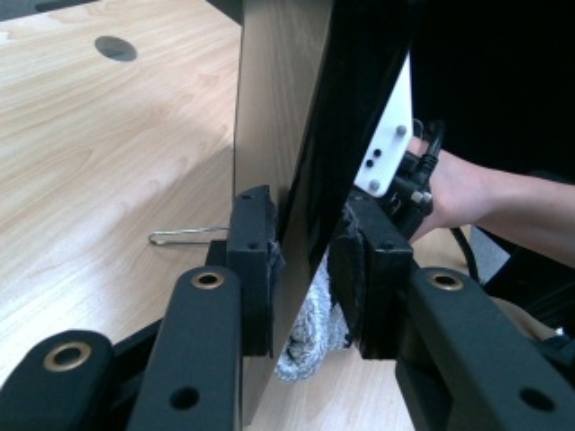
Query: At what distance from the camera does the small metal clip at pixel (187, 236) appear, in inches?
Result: 13.6
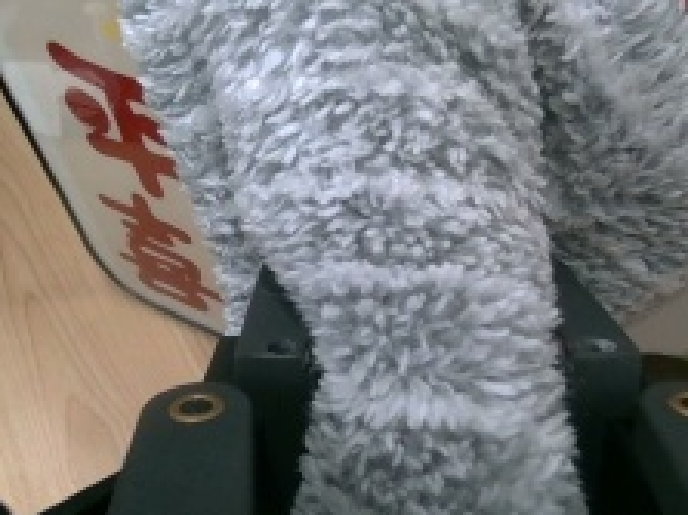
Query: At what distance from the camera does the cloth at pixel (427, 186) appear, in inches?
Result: 3.0
